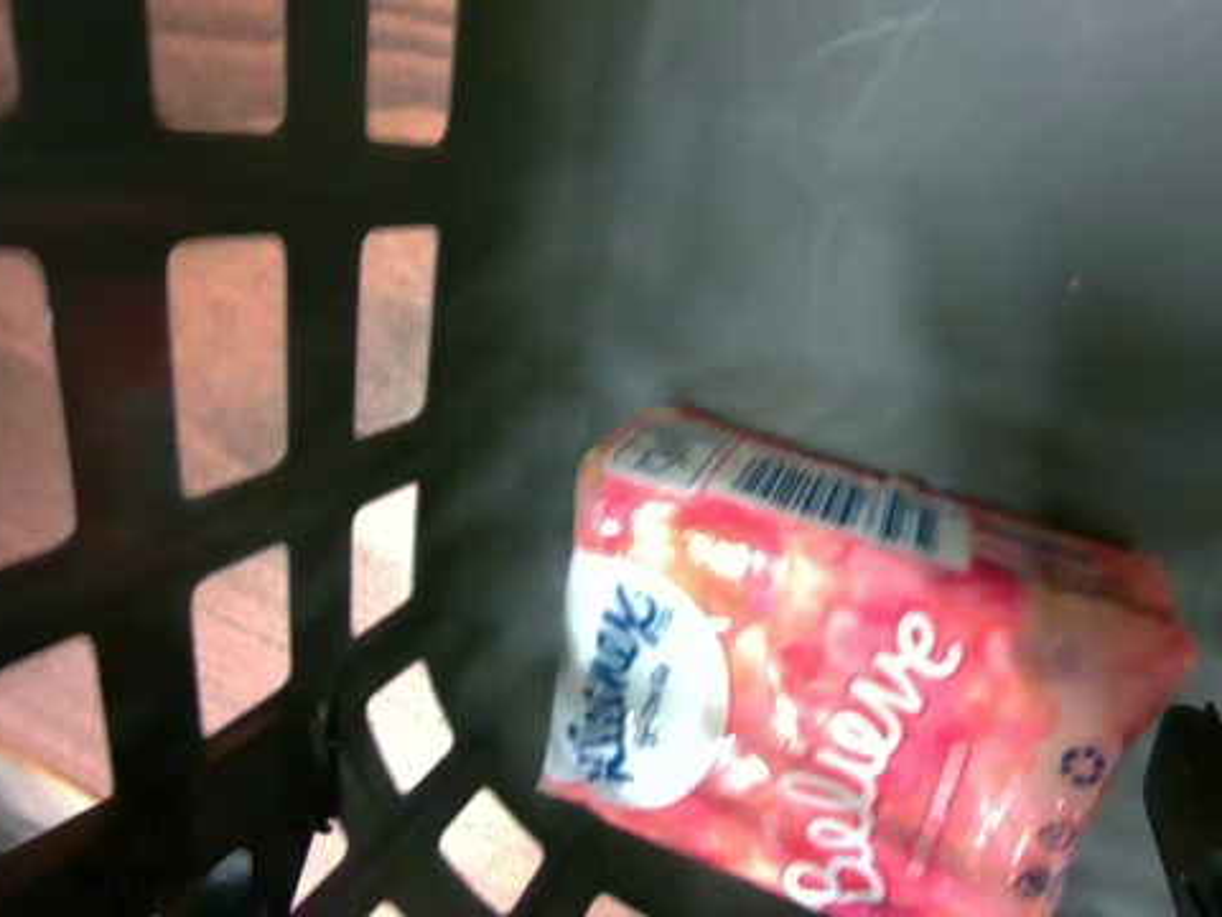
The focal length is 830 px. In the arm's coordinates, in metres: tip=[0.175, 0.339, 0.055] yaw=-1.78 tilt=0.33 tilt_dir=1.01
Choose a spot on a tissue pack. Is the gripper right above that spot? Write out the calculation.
Tissue pack: pixel (864, 676)
Spot straight below the gripper: (746, 717)
Offset right in the image ≈ 0.014 m
Offset up in the image ≈ 0.008 m
Image right, in the arm's axes = (cos(yaw), sin(yaw)) = (cos(-1.78), sin(-1.78)) = (-0.208, -0.978)
Image up, in the arm's axes = (-sin(yaw), cos(yaw)) = (0.978, -0.208)
Move = offset right × image right + offset up × image up = 0.014 × (-0.208, -0.978) + 0.008 × (0.978, -0.208) = (0.005, -0.015) m
Target = tip + move = (0.175, 0.339) + (0.005, -0.015) = (0.180, 0.324) m
Distance to move = √(0.005² + (-0.015)²) = 0.016 m
Lined up (within 0.02 m)? 0.016 < 0.02, so yes
